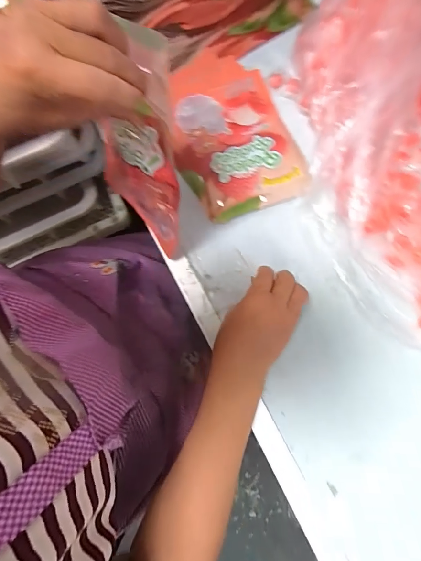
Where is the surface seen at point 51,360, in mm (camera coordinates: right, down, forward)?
(-120, 56, 269)

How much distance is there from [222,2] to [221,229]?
33.2 centimetres

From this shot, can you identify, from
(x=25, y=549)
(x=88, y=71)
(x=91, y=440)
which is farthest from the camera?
(x=91, y=440)

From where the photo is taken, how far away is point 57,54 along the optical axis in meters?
0.168

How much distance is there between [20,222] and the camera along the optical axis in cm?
58.5

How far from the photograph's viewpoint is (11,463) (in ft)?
0.713

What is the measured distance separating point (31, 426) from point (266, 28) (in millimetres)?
587

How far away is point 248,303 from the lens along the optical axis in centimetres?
31.3

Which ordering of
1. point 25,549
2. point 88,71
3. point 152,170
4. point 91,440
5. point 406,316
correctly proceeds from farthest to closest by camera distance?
1. point 406,316
2. point 152,170
3. point 91,440
4. point 25,549
5. point 88,71

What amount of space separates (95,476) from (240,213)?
0.298 metres

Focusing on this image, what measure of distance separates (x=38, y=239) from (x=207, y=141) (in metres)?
0.391

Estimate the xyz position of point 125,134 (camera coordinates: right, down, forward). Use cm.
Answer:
(-7.3, -13.6, 26.8)

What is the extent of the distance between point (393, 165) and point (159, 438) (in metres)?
0.455

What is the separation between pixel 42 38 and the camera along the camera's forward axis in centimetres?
16.6

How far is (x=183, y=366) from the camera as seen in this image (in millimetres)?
443

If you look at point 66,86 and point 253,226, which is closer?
point 66,86

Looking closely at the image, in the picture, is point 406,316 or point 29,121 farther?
point 406,316

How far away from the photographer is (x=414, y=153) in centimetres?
38.4

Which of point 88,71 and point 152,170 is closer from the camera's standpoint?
point 88,71

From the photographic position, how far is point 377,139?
1.081 ft

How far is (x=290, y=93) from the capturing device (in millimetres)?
424

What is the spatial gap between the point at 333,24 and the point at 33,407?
1.720ft

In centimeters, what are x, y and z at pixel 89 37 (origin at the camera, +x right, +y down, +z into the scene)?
(-7.2, -15.0, 17.5)
